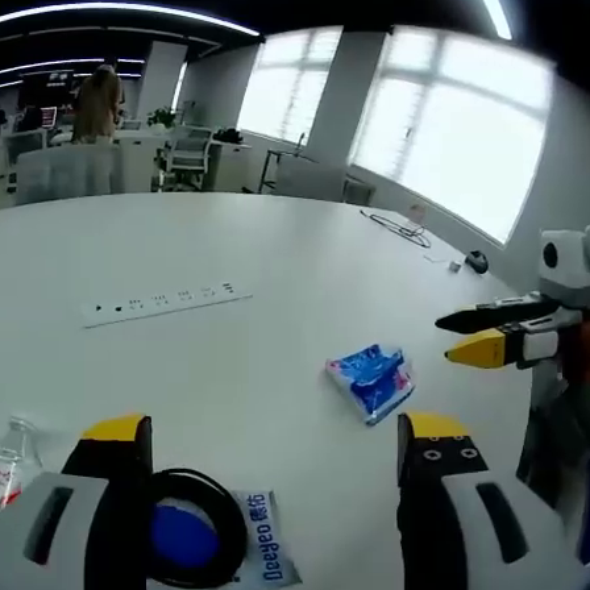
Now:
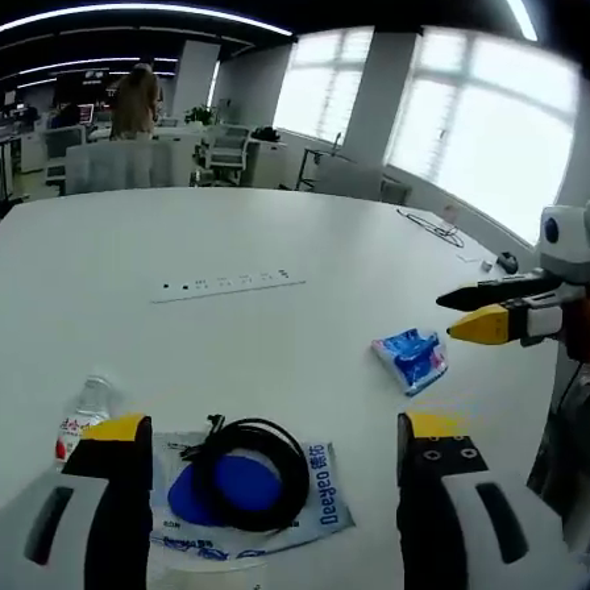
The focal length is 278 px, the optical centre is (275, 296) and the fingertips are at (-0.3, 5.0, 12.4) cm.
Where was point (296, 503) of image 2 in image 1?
[235, 559]
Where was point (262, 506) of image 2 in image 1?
[198, 561]
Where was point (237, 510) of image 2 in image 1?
[172, 565]
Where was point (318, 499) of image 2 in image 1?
[259, 554]
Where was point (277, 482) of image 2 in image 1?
[213, 535]
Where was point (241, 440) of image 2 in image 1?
[171, 490]
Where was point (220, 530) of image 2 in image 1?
[157, 583]
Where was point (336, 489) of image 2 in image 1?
[279, 544]
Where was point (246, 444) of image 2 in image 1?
[177, 494]
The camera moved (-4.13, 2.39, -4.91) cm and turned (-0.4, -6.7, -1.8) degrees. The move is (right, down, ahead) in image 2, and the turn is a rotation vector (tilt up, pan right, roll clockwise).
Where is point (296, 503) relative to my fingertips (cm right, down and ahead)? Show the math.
Same point in image 1: (235, 559)
Lens distortion: too large to triangulate
Depth by eye ≈ 20.1 cm
Right of the camera ≈ 2.0 cm
Down from the camera ≈ 19.0 cm
From the fingertips = (right, down, depth) - fingertips = (2.0, 19.0, 20.1) - (-0.3, 5.0, 12.4) = (2.3, 14.0, 7.7) cm
Between the fingers? no
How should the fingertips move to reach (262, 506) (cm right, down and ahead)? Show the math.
Same point in image 1: (198, 561)
Lens distortion: too large to triangulate
Depth by eye ≈ 19.6 cm
Right of the camera ≈ -1.1 cm
Down from the camera ≈ 18.8 cm
From the fingertips = (right, down, depth) - fingertips = (-1.1, 18.8, 19.6) - (-0.3, 5.0, 12.4) = (-0.8, 13.8, 7.2) cm
Between the fingers? no
